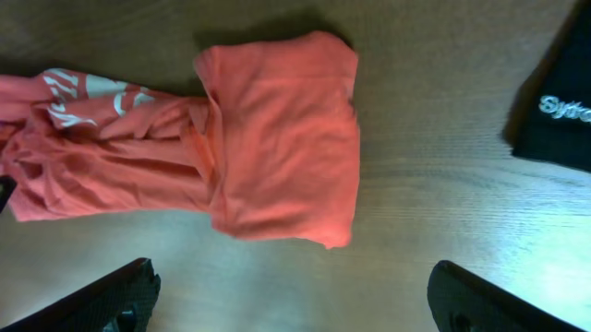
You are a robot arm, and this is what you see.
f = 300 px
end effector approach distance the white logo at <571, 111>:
0.10 m.
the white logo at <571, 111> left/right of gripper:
Right.
